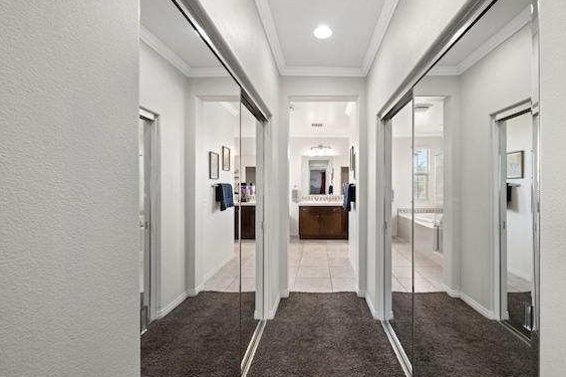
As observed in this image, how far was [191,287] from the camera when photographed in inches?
50.9

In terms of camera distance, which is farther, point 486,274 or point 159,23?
point 486,274

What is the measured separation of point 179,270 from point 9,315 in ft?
2.41

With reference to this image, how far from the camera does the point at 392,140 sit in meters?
2.70

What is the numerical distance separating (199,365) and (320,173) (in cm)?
664

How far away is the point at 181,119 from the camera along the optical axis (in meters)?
1.17

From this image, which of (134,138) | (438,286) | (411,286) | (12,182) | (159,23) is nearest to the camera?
(12,182)

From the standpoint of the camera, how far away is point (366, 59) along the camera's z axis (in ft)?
10.5

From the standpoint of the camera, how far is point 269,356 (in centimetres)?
232

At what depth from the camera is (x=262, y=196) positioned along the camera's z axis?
271cm

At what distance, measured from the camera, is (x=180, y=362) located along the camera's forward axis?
1.13 meters

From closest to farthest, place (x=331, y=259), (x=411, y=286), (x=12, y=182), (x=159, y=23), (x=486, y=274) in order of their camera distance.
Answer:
(x=12, y=182) < (x=159, y=23) < (x=486, y=274) < (x=411, y=286) < (x=331, y=259)

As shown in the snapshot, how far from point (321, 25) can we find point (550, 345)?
261 centimetres

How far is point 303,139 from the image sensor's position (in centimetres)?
779

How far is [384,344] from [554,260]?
202cm

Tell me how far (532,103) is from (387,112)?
6.19 ft

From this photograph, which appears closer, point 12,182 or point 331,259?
point 12,182

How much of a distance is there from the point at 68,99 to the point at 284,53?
2927 mm

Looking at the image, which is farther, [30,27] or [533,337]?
[533,337]

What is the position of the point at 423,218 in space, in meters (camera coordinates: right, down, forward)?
(0.89, 0.19, 1.87)

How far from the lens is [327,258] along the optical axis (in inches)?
216

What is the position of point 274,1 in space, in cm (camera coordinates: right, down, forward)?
(-7, -146, 228)

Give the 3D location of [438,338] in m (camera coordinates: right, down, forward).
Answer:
(0.85, 0.82, 1.64)
